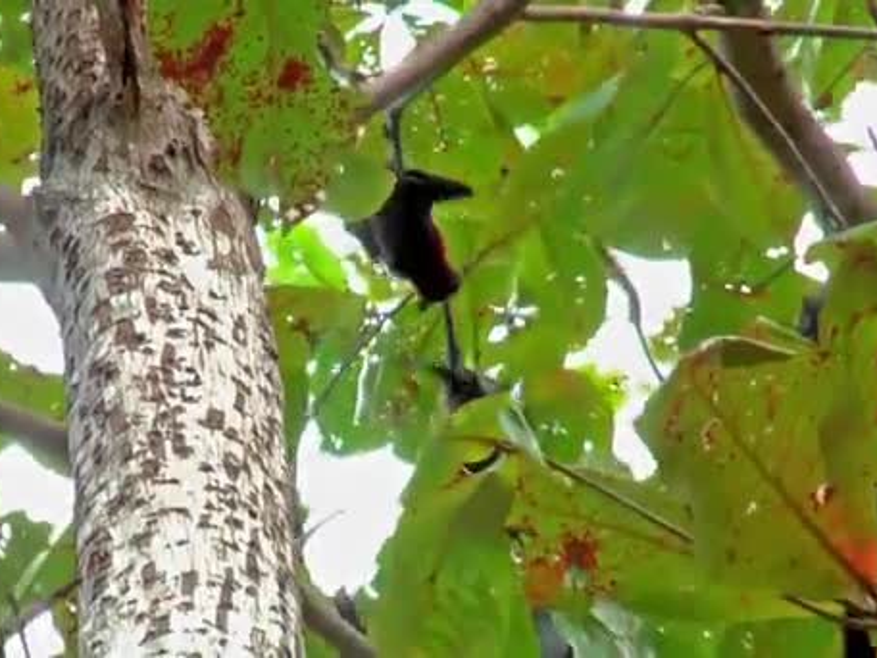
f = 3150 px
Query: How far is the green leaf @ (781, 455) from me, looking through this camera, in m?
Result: 2.668 meters
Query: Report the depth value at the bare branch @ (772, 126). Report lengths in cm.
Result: 322.5 centimeters
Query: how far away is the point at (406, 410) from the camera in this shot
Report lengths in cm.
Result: 387.8 centimeters
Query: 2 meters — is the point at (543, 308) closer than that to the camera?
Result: no
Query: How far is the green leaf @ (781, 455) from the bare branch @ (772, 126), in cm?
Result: 64.3 centimeters
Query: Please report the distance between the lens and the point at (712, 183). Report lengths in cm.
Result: 340.2 centimeters
